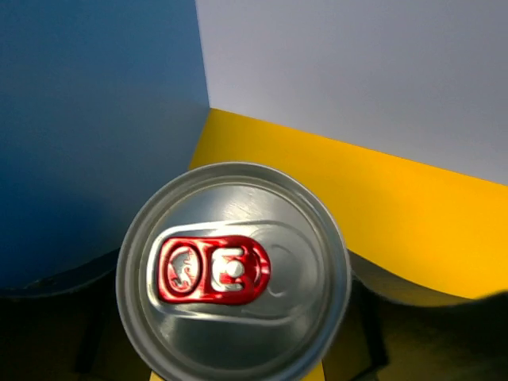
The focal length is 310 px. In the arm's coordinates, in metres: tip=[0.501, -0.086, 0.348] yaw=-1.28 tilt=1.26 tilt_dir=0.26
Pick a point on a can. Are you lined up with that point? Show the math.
Can: at (233, 273)
Going straight down, the gripper lands at: (240, 229)
Offset right in the image ~ -0.004 m
Offset up in the image ~ -0.029 m
Image right, in the arm's axes = (cos(yaw), sin(yaw)) = (cos(-1.28), sin(-1.28)) = (0.287, -0.958)
Image up, in the arm's axes = (-sin(yaw), cos(yaw)) = (0.958, 0.287)
Move = offset right * image right + offset up * image up = -0.004 * (0.287, -0.958) + (-0.029) * (0.958, 0.287) = (-0.029, -0.004) m
Goal = tip + move = (0.501, -0.086) + (-0.029, -0.004) = (0.472, -0.090) m
Length of the move = sqrt((-0.029)**2 + (-0.004)**2) = 0.029 m
Lined up (within 0.02 m)? 0.029 >= 0.02, so no
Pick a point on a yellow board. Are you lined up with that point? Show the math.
Yellow board: at (431, 224)
Going straight down, the gripper lands at: (240, 229)
Offset right in the image ~ 0.134 m
Offset up in the image ~ 0.021 m
Image right, in the arm's axes = (cos(yaw), sin(yaw)) = (cos(-1.28), sin(-1.28)) = (0.287, -0.958)
Image up, in the arm's axes = (-sin(yaw), cos(yaw)) = (0.958, 0.287)
Move = offset right * image right + offset up * image up = 0.134 * (0.287, -0.958) + 0.021 * (0.958, 0.287) = (0.059, -0.122) m
Goal = tip + move = (0.501, -0.086) + (0.059, -0.122) = (0.560, -0.208) m
Length of the move = sqrt(0.059**2 + (-0.122)**2) = 0.136 m
Lined up (within 0.02 m)? 0.136 >= 0.02, so no
